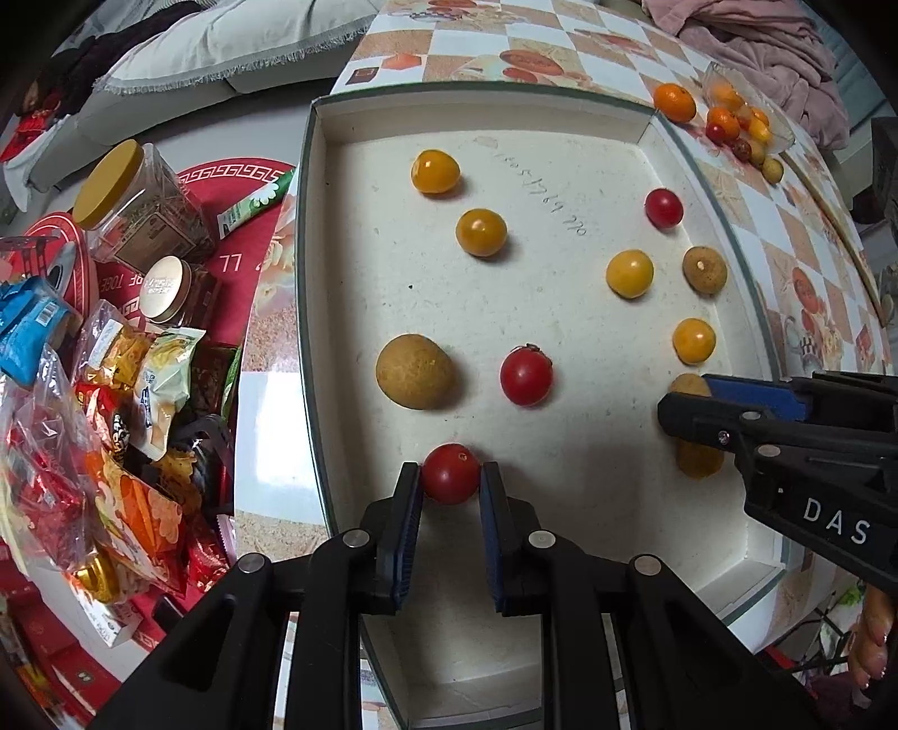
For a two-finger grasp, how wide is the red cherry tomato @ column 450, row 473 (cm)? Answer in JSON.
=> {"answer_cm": 2.0}
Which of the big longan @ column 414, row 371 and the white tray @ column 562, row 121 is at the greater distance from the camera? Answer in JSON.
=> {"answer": "white tray"}
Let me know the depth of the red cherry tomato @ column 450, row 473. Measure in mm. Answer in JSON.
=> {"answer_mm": 110}
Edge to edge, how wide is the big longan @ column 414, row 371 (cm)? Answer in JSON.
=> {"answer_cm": 2.8}
